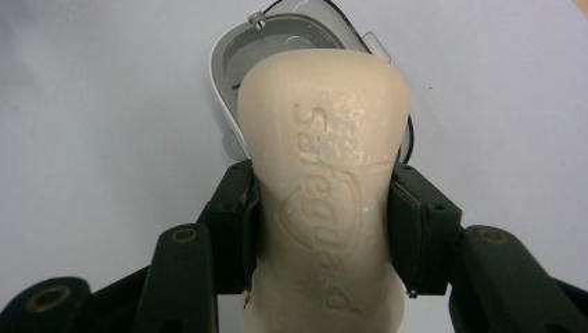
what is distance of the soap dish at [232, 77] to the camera 0.18 m
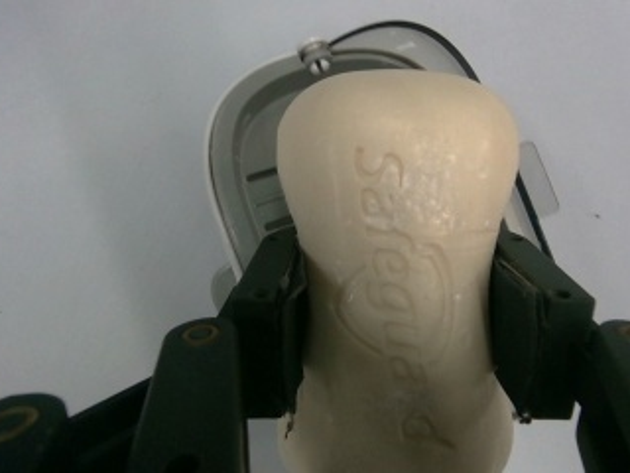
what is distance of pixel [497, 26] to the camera 0.18 m
